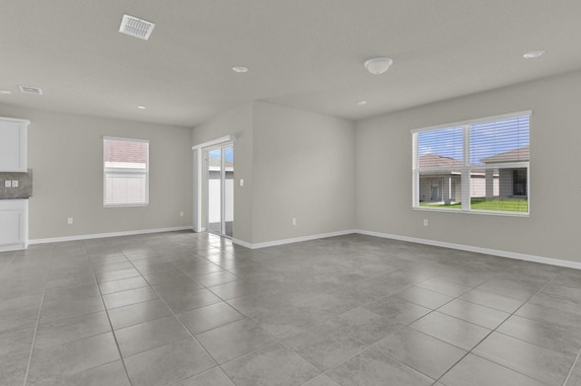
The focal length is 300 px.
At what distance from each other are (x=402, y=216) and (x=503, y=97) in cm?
269

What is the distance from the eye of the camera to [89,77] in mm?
4228

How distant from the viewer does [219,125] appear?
21.5 feet

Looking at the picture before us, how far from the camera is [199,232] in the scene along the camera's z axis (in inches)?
290

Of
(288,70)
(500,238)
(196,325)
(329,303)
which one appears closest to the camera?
(196,325)

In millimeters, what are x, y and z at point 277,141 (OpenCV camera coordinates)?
(-249, -990, 5792)

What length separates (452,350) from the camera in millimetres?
2109

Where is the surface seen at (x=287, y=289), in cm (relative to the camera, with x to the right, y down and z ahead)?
(-3, 106, 336)

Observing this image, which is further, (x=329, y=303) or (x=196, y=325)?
(x=329, y=303)

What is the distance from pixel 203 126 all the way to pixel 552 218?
6.88 m

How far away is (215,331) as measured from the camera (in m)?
2.39

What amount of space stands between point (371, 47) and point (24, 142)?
6183 mm

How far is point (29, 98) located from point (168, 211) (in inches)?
136

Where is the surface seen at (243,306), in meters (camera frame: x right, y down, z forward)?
(-0.44, 1.07, 2.87)

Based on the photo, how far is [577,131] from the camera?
4.06 m

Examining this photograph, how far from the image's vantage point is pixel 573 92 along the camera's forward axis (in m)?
4.07

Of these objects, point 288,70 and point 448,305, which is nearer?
point 448,305

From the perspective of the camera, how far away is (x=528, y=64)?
12.4 ft

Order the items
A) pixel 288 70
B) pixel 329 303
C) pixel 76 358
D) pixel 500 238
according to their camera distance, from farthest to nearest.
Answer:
pixel 500 238 → pixel 288 70 → pixel 329 303 → pixel 76 358

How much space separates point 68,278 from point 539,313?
508cm

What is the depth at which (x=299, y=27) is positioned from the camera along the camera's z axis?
2907 millimetres

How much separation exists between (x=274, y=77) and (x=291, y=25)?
4.53 ft

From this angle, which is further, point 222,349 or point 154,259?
point 154,259
